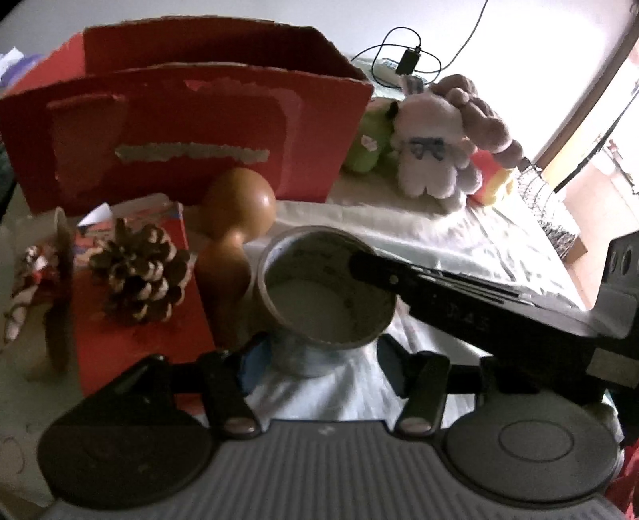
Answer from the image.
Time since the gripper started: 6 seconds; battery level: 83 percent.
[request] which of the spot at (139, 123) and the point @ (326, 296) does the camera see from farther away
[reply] The point @ (326, 296) is further away.
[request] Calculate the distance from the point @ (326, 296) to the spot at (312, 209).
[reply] Around 81 mm.
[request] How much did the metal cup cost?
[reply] The photo can't tell me what the cup cost.
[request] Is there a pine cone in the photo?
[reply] Yes, there is.
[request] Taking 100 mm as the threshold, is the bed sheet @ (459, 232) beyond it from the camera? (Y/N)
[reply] Y
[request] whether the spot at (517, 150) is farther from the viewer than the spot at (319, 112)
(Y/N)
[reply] Y
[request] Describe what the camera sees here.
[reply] A dark gripper reaches over a surface covered with a white cloth, with one of its arms at the rim of a grey metal cup. Around the cup are a rounded wooden object, a pine cone, a red card-like item and a large worn red box. Plush toys and a black cable sit further back near a pale wall.
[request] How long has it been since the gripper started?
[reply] It has been 6 seconds since the gripper started.
